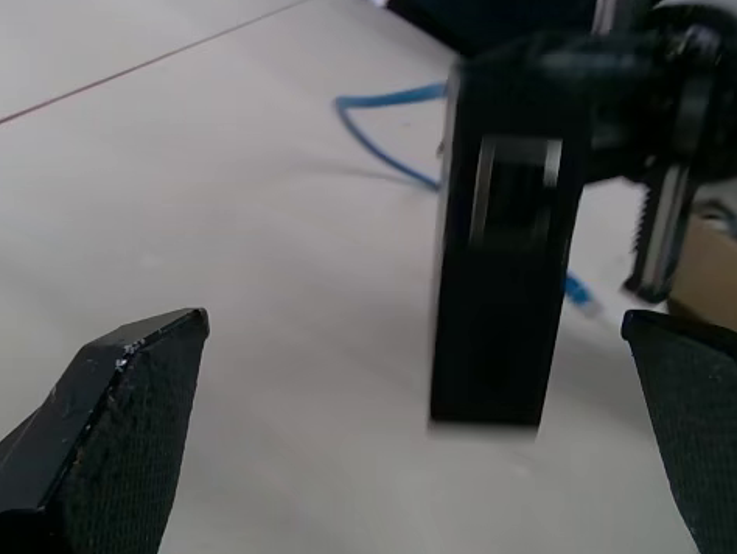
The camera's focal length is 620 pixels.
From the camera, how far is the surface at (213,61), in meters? 0.413 meters.
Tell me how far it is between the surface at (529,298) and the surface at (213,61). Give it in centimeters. 36.9 centimeters.
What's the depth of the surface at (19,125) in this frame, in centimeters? 28.8 centimeters.
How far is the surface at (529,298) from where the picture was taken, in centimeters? 10.3 centimeters.
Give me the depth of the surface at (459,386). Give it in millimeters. 108 millimeters.
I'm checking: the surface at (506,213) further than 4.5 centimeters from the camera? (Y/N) Y.
